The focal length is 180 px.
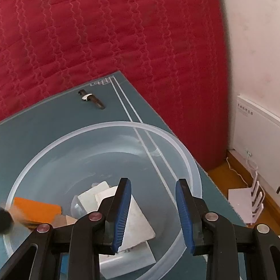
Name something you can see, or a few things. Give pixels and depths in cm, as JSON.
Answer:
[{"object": "red quilted backdrop", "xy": [65, 29], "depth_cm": 47.8}, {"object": "wristwatch", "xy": [91, 98], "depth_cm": 40.8}]

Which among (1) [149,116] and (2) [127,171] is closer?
(2) [127,171]

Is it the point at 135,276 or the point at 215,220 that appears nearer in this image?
the point at 215,220

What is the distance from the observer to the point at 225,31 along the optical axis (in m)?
0.628

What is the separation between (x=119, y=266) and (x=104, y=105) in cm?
33.4

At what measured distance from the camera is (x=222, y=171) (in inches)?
40.32

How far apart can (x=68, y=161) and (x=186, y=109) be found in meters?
0.630

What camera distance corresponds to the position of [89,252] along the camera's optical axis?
58 mm

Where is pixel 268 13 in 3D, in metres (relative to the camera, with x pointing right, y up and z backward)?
(0.440, 0.442, -0.366)

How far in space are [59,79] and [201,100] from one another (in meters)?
0.608

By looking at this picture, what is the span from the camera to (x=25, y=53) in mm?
475

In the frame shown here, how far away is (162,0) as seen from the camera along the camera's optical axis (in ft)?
1.617

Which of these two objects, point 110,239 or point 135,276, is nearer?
point 110,239

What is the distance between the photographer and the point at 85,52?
1.776 feet

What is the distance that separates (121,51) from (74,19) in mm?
212

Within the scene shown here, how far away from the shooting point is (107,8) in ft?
1.552

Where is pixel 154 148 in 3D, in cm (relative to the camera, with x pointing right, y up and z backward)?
(1.9, -1.1, -22.3)

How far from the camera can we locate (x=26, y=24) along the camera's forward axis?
419mm
